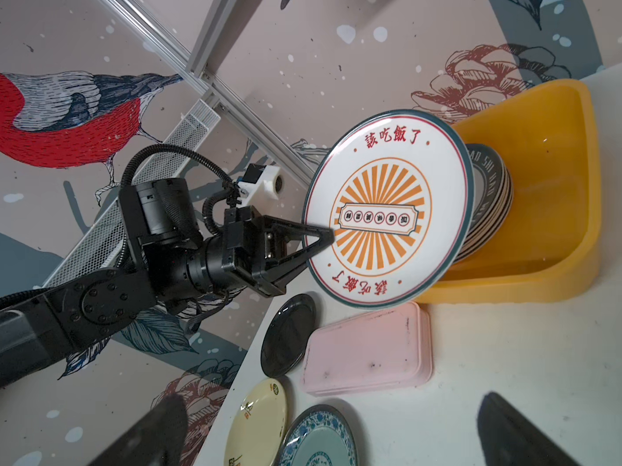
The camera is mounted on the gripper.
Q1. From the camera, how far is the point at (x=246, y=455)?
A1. 18.5 inches

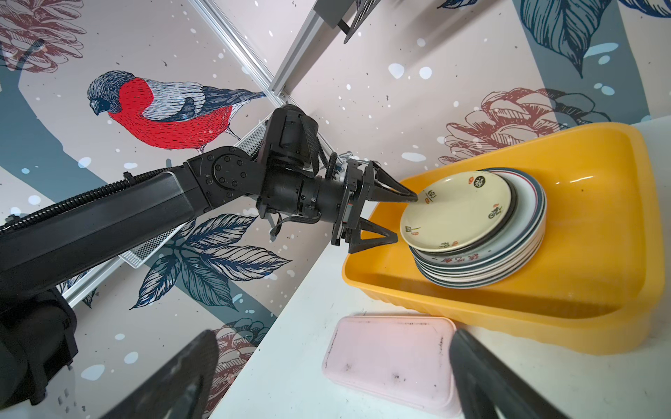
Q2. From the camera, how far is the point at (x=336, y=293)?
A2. 20.0 inches

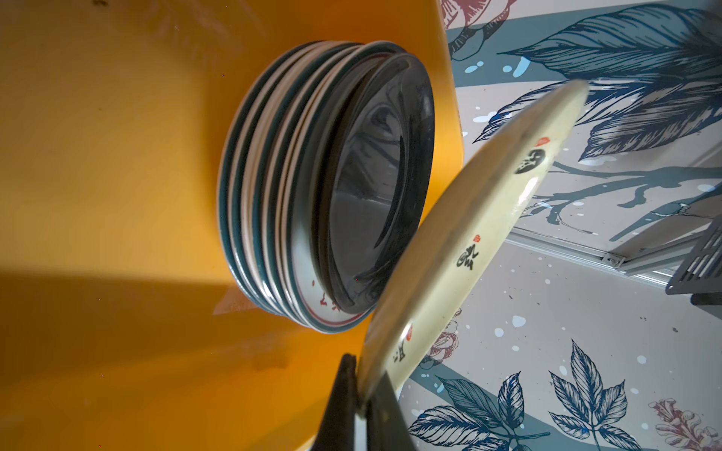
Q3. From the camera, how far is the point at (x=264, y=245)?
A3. 4.6 inches

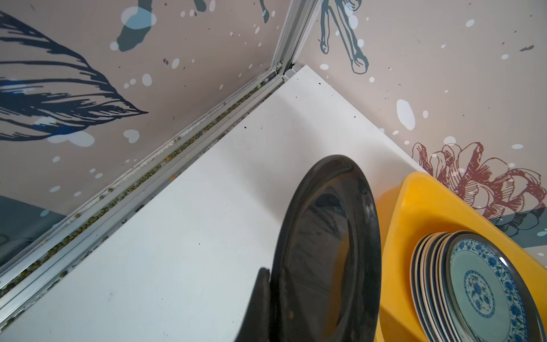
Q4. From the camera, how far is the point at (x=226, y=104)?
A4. 14.9 inches

